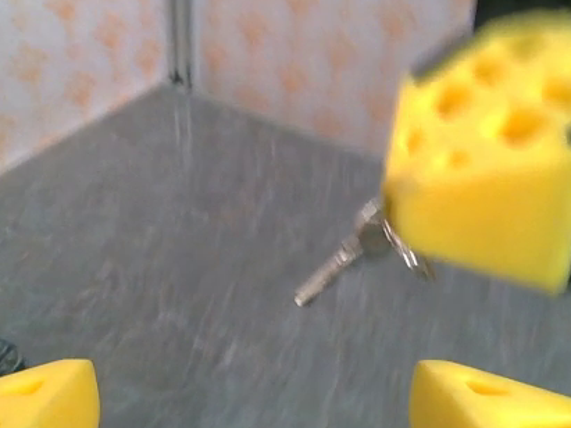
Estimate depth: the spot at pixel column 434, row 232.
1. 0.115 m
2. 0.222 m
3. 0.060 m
1. 0.115 m
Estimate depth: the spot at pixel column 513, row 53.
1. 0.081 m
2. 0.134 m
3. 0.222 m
2. 0.134 m
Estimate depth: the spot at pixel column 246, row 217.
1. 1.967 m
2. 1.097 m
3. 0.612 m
3. 0.612 m
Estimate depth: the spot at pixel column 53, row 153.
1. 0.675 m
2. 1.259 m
1. 0.675 m
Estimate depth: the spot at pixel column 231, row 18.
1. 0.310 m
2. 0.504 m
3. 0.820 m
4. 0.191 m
3. 0.820 m
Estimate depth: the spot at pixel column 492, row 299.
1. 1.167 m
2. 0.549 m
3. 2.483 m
2. 0.549 m
